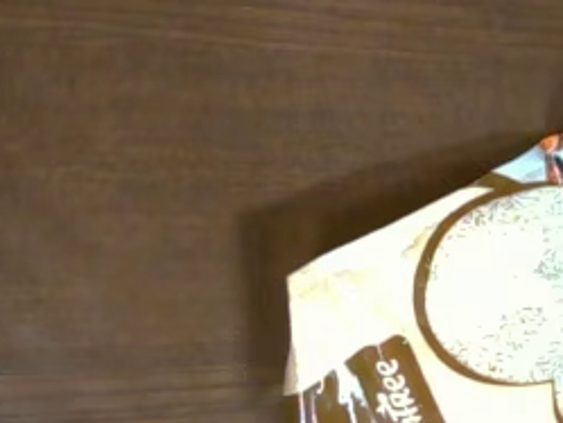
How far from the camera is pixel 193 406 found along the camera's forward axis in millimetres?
334

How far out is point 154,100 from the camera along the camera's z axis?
1.049ft

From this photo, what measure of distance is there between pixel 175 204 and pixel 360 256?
0.274 feet

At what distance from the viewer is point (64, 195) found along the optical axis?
0.323 meters

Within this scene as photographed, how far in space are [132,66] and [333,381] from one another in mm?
157

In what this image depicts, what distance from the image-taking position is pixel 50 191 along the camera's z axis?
12.69 inches

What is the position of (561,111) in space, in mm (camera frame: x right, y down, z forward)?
(130, -46, 326)

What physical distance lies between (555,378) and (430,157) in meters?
0.113

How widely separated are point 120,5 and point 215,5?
39 mm

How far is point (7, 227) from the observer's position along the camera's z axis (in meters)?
0.323

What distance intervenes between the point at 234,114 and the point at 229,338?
0.098 m

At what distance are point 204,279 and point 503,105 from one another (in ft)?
0.508

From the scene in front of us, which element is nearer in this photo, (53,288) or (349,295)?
(349,295)

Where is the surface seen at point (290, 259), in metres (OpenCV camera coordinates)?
(0.005, 0.021, 0.329)

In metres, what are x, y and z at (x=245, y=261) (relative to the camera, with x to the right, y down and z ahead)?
(-0.015, 0.021, 0.328)

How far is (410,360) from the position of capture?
0.312 metres

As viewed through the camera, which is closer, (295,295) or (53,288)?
(295,295)

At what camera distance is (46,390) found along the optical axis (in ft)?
1.087

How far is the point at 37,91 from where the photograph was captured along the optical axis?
31.8 centimetres

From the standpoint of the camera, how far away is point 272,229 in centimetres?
32.7
